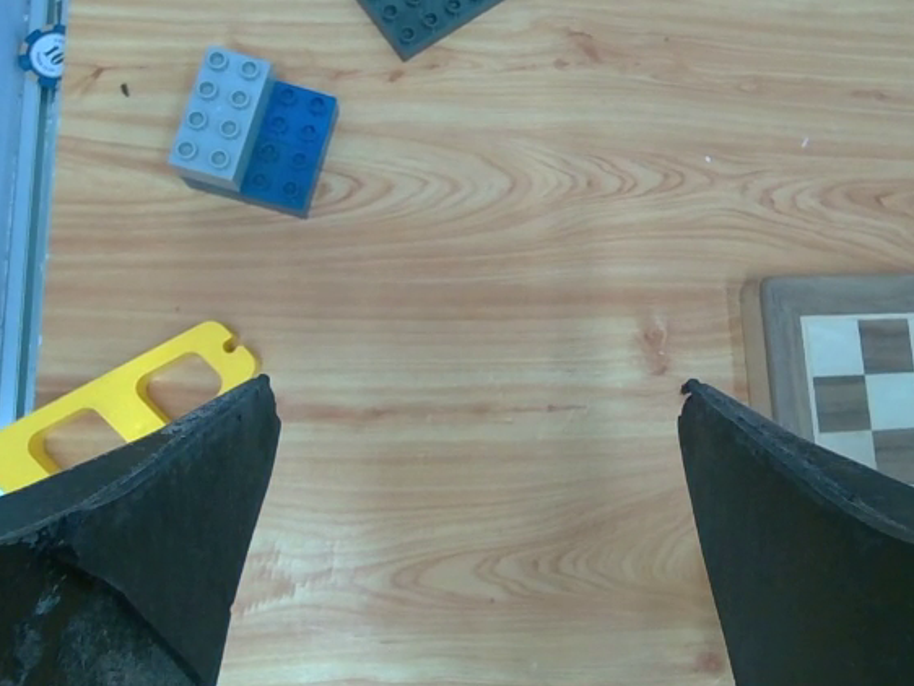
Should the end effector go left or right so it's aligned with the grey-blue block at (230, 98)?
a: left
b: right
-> a
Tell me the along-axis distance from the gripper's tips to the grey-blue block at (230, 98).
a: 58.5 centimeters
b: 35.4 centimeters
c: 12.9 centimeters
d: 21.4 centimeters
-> d
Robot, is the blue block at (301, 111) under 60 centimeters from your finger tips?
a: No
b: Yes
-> b
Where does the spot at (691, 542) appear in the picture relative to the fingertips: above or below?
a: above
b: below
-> b
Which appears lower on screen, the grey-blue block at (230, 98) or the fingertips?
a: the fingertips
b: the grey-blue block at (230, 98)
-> a
